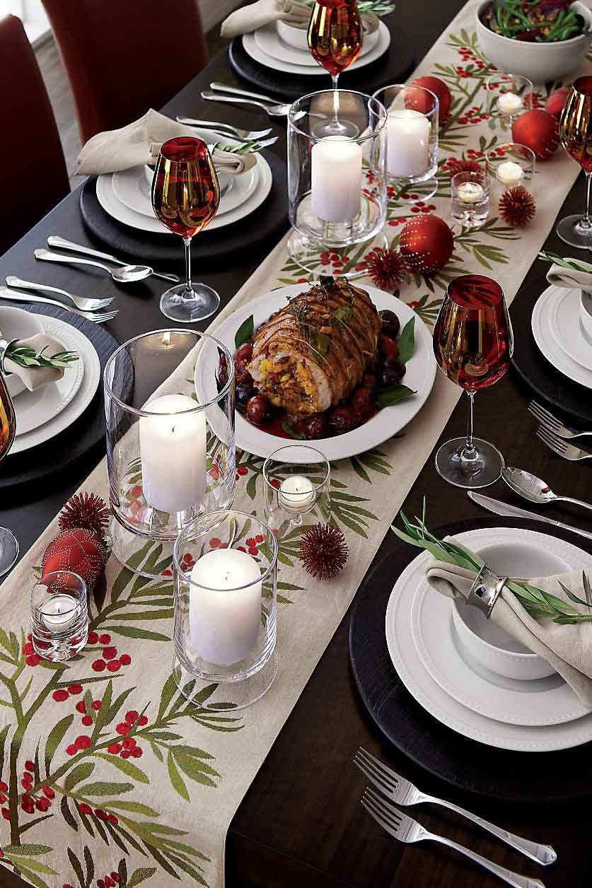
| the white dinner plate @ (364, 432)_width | 28 cm |
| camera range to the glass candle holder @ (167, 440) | 161 cm |
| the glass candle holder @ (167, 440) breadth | 14 cm |
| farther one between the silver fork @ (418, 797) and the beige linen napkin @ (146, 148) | The beige linen napkin |
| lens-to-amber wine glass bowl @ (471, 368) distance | 166 cm |
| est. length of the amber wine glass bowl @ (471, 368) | 24 cm |
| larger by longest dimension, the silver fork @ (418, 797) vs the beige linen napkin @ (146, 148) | The beige linen napkin |
